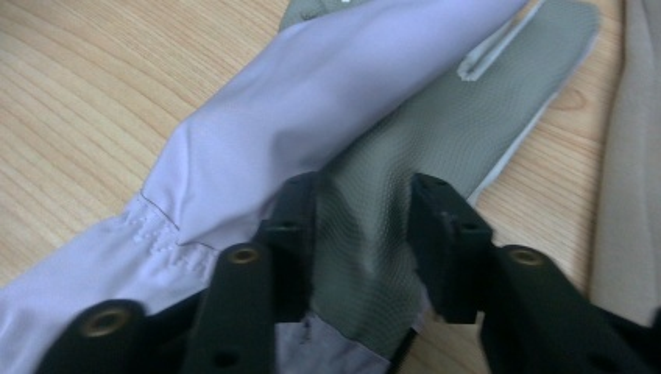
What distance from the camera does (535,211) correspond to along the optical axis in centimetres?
12.9

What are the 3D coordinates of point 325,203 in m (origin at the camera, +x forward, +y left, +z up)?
(0.100, 0.001, -0.005)

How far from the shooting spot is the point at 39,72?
6.15 inches

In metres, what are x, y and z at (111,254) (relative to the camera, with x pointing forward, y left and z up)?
(0.104, 0.068, -0.021)

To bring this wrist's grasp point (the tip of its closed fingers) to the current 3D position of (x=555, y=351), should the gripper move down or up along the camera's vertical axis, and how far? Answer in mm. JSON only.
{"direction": "down", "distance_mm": 17}

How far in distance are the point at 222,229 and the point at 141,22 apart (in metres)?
0.14

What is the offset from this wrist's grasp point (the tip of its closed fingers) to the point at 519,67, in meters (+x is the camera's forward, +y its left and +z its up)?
(0.004, -0.057, 0.048)

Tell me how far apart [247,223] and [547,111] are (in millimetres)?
133

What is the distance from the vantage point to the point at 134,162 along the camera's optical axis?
14.1 cm

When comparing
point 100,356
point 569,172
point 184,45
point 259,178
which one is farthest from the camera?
point 184,45

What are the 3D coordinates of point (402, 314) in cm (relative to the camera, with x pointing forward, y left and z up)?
(9.3, -2.0, -3.5)

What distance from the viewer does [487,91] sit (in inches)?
4.45

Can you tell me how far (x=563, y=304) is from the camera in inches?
2.20

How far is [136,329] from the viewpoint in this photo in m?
0.05

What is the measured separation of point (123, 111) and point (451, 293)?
0.15m

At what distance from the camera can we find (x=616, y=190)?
13.0 cm

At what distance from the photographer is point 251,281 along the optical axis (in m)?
0.06

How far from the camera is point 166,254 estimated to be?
0.310 ft

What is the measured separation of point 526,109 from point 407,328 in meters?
0.08

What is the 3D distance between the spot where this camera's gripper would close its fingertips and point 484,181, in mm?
45

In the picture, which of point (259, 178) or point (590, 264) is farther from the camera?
point (590, 264)

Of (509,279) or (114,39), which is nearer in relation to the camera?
(509,279)

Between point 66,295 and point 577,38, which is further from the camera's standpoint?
point 577,38

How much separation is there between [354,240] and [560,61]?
0.328 ft

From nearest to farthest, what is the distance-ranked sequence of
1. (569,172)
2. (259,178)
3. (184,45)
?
(259,178) → (569,172) → (184,45)

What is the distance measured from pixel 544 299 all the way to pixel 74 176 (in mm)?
166

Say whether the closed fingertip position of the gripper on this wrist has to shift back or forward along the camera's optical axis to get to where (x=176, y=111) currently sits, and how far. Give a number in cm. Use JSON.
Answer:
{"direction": "forward", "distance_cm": 3.6}
